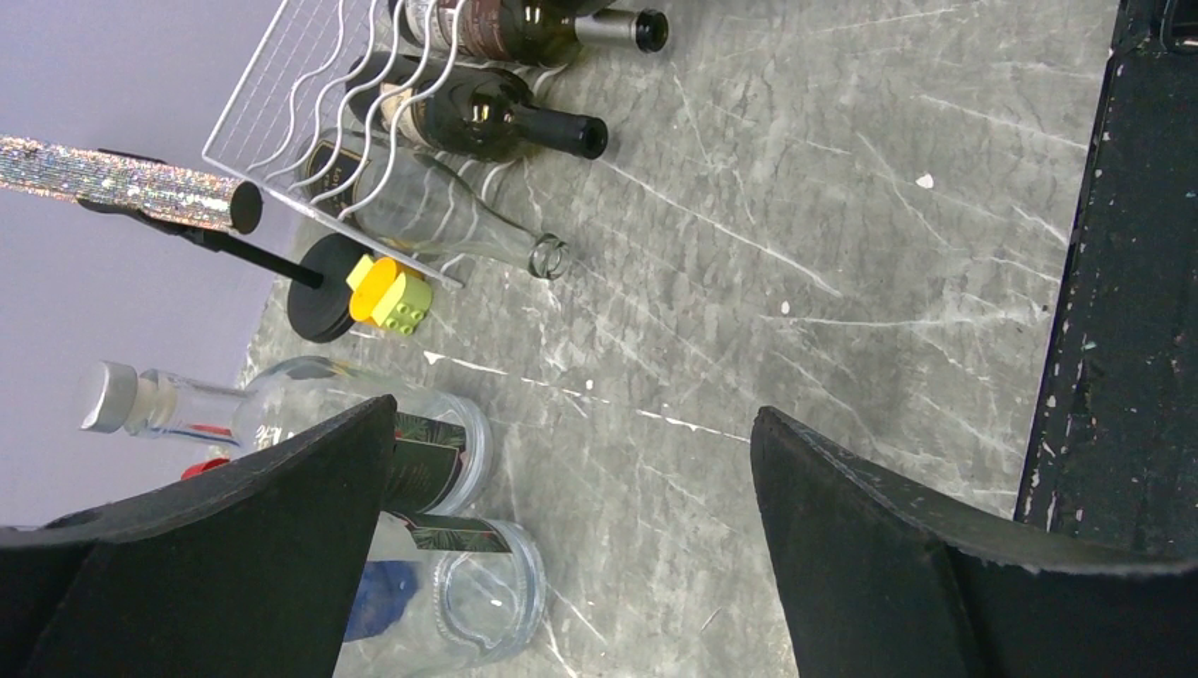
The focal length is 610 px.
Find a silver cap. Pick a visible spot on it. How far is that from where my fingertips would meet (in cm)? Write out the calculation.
Where the fingertips would meet: pixel (572, 414), depth ≈ 14.9 cm
Silver cap: pixel (106, 396), depth ≈ 27.4 cm
Forward = object depth − fingertip depth = 27.4 − 14.9 = 12.5 cm
Right of the fingertips ≈ -21.7 cm
Down from the fingertips ≈ 0.7 cm
Total distance = √(forward² + right² + down²) = √(12.5² + (-21.7)² + 0.7²) = 25.1 cm
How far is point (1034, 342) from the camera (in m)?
0.30
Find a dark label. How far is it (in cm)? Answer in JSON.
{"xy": [468, 536], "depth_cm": 36.2}
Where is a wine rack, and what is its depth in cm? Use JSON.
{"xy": [267, 95], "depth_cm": 64.8}
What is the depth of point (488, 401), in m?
0.47
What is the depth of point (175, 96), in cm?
58.2
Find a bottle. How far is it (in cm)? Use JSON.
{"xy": [164, 406], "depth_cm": 29.7}
